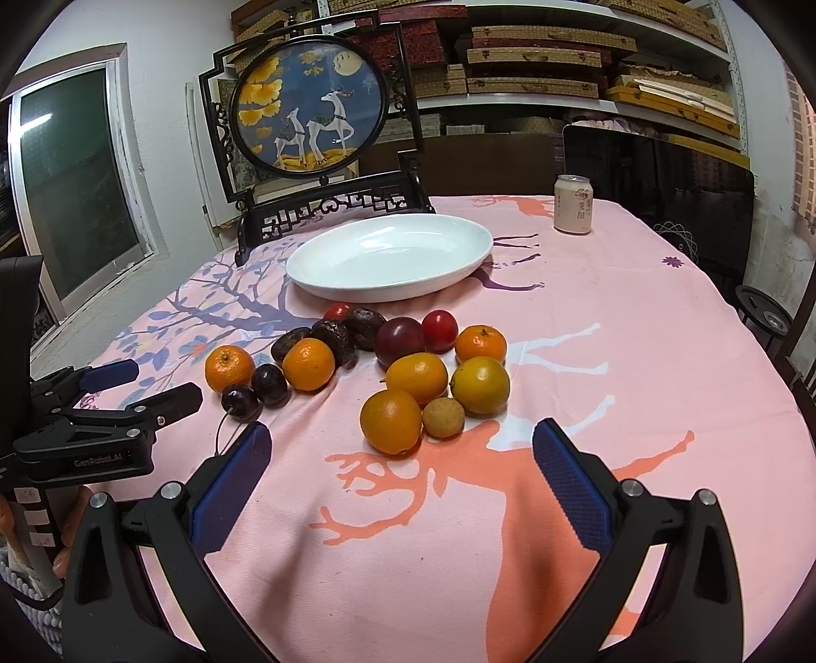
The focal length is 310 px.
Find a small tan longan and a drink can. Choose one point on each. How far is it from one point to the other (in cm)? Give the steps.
Small tan longan: pixel (443, 417), depth ≈ 17.6 cm
Drink can: pixel (573, 204), depth ≈ 40.1 cm
Offset across the image ≈ 34.2 cm
Depth offset = 40.1 − 17.6 = 22.5 cm
Total distance = √(offset across the image² + depth offset²) = √(34.2² + 22.5²) = 40.9 cm
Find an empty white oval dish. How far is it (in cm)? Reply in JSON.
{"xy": [390, 257], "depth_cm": 41.2}
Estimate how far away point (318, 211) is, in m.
0.583
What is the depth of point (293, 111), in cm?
45.5
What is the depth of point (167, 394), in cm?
13.5
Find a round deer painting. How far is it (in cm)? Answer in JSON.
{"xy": [311, 107], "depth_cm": 45.8}
